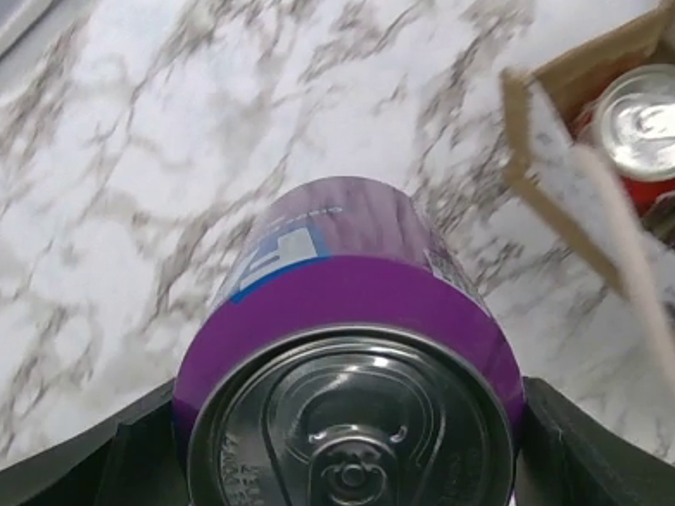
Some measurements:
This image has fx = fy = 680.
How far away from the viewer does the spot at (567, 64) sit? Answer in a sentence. I'd estimate 11 in.
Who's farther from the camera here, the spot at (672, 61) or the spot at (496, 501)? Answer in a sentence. The spot at (672, 61) is farther.
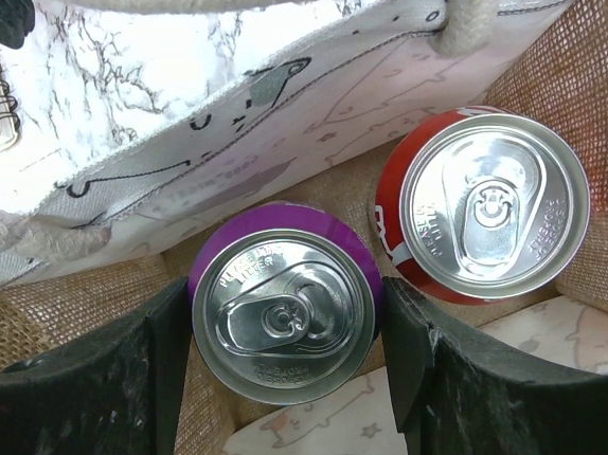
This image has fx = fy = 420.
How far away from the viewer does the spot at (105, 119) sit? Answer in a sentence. I'd estimate 10 in.
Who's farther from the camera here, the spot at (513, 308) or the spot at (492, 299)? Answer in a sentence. The spot at (513, 308) is farther.
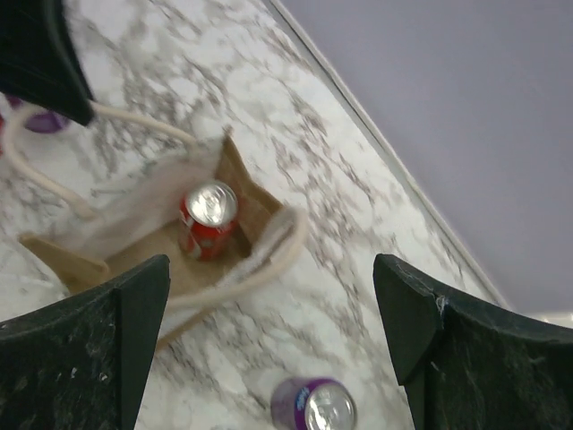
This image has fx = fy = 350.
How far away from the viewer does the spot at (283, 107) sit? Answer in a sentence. I'd estimate 24 in.
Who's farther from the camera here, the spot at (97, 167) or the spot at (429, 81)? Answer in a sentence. The spot at (429, 81) is farther.
